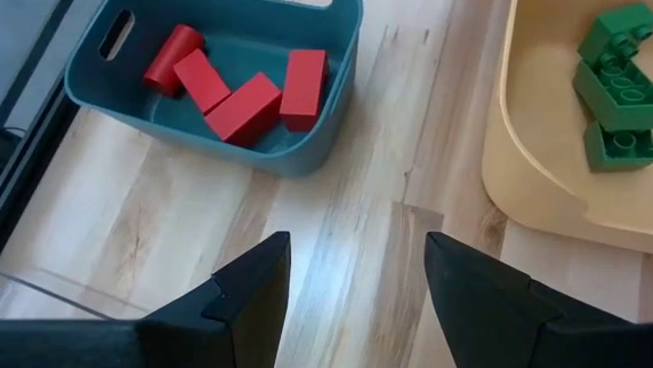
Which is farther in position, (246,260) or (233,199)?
(233,199)

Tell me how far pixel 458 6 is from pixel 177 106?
0.272m

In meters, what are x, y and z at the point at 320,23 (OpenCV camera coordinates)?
(-0.005, -0.131, 0.301)

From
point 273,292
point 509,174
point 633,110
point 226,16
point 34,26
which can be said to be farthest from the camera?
point 34,26

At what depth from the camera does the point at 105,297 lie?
0.971ft

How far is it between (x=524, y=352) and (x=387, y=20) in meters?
0.333

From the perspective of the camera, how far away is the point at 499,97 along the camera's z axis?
169 millimetres

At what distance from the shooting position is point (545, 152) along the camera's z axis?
10.86 inches

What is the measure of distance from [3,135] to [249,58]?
50.28 inches

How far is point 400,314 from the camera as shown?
0.260 meters

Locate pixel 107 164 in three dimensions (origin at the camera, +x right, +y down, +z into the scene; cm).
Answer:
(-20.1, -1.8, 33.7)

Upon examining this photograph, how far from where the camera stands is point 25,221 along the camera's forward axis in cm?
33.0

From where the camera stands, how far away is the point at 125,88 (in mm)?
317

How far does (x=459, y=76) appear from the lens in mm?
312

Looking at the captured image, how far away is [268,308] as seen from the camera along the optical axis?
0.081 m

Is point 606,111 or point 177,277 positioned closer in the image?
point 606,111

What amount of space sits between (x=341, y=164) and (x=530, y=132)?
14.7cm

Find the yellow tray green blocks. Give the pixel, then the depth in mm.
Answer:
(618, 87), 245 mm
